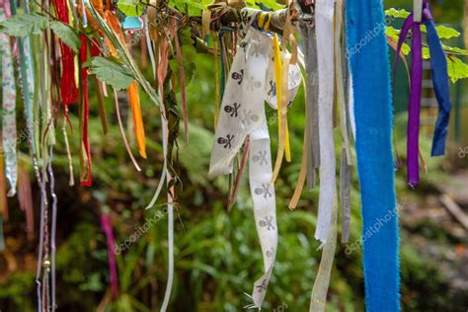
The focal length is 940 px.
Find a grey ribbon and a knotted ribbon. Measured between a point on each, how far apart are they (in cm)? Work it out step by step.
Grey ribbon: at (311, 101), depth ≈ 103.4 cm
Knotted ribbon: at (255, 126), depth ≈ 112.4 cm
Gap in the image plane ≈ 6.5 cm
Depth gap = 112.4 − 103.4 = 9.0 cm
Straight-line distance = √(gap in the image plane² + depth gap²) = √(6.5² + 9.0²) = 11.1 cm
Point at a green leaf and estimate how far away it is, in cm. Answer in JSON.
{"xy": [112, 72], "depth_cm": 109.6}
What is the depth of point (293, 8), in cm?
104.2
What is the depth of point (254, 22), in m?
1.10
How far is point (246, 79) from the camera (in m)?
1.11
